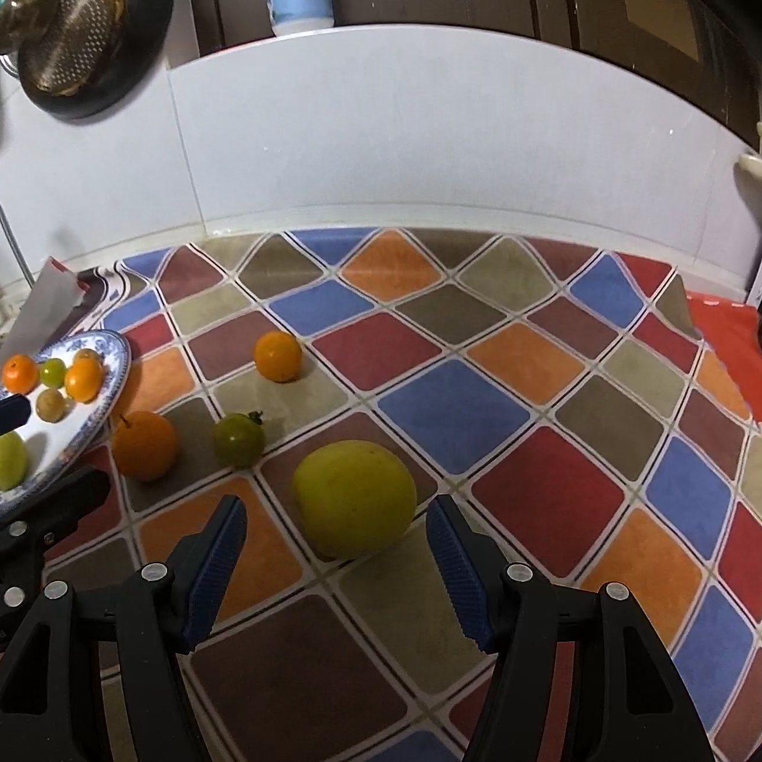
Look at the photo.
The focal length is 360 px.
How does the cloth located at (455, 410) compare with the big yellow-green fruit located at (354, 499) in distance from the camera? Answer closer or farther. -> Farther.
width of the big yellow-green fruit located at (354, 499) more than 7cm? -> No.
